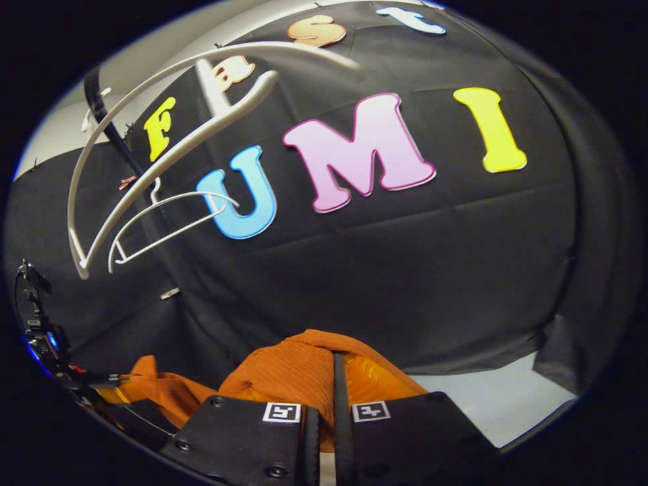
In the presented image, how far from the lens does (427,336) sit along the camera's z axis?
2.158ft

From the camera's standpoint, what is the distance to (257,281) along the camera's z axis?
772mm

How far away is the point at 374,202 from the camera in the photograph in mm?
541

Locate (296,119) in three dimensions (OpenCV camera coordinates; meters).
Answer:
(-0.077, -0.400, 0.516)

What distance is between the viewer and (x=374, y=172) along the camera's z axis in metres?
0.511

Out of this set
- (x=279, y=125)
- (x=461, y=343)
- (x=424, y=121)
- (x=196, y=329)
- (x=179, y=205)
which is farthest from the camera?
(x=196, y=329)

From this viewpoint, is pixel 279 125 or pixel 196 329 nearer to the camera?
pixel 279 125

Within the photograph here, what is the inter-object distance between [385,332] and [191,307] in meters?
0.969

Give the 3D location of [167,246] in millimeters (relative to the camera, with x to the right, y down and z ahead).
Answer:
(-752, 14, 829)

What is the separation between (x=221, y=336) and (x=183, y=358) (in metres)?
0.283

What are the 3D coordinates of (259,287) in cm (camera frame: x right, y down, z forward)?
(-24.7, 19.4, 78.2)

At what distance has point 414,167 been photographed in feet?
1.538

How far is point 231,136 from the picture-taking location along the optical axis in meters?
0.584

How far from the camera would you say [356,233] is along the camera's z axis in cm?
59.0

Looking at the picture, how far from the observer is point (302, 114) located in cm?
50.5

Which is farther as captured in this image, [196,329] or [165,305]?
[196,329]

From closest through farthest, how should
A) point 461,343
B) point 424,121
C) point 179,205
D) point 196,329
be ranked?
1. point 424,121
2. point 461,343
3. point 179,205
4. point 196,329

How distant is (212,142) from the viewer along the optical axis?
60.4 centimetres

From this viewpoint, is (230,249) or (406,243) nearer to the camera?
(406,243)

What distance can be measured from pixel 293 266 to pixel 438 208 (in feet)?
1.585

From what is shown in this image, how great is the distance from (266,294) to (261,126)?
2.214 ft

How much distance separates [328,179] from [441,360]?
36.50 inches

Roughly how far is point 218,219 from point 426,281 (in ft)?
2.442
